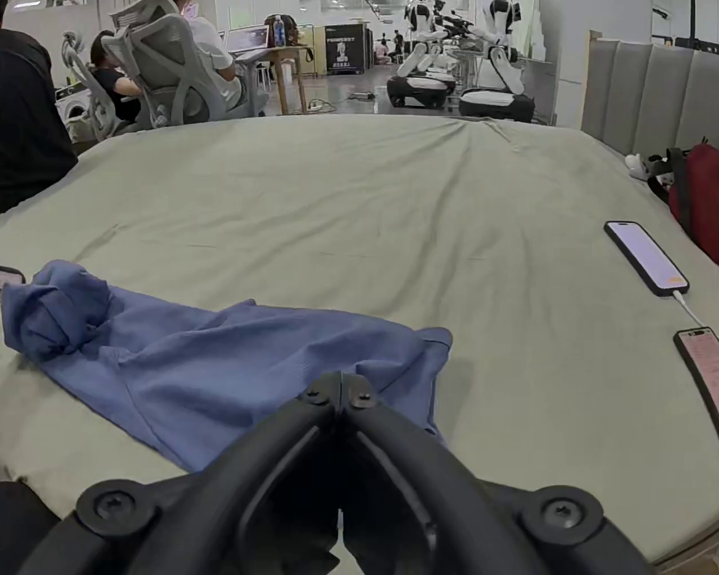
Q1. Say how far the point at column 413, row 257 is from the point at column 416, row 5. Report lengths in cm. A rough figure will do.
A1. 369 cm

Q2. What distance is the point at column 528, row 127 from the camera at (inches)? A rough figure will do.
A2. 34 in

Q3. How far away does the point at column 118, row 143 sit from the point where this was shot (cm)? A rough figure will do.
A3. 91 cm

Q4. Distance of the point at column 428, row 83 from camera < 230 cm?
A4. No

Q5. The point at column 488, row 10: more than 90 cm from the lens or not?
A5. Yes

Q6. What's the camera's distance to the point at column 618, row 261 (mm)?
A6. 342 mm

